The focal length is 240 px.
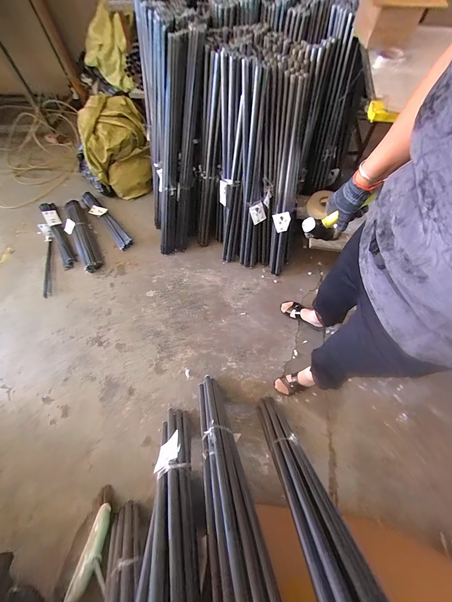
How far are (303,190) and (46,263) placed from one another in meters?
1.496

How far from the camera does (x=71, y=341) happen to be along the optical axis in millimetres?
1222

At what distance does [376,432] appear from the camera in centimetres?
106.1

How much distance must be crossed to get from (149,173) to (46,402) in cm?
144.1

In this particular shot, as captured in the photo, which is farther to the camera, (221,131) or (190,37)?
(221,131)

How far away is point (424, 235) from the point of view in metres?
0.248

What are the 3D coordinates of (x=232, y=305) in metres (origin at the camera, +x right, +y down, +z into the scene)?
(0.037, 0.026, 1.314)

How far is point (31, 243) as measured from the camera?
4.744 ft

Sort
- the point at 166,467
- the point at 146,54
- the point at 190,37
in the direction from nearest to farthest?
the point at 166,467 → the point at 190,37 → the point at 146,54

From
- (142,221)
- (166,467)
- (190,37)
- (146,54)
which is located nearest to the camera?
(166,467)

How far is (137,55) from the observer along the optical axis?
119.8cm

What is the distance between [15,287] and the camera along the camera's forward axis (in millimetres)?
1365

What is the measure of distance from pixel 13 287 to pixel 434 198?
5.918 feet

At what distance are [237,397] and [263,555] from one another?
64.3 cm

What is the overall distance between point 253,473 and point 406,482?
0.611m

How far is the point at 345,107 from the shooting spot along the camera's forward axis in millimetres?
1059

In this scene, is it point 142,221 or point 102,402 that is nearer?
point 102,402

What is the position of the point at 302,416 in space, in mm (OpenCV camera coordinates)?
(335, 507, 1060)

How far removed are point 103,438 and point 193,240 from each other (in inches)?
42.26

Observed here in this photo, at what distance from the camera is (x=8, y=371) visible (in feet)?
3.820

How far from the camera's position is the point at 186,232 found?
1.383 m

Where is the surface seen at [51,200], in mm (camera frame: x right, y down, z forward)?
(-1221, -704, 1690)

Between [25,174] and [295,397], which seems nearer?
[295,397]
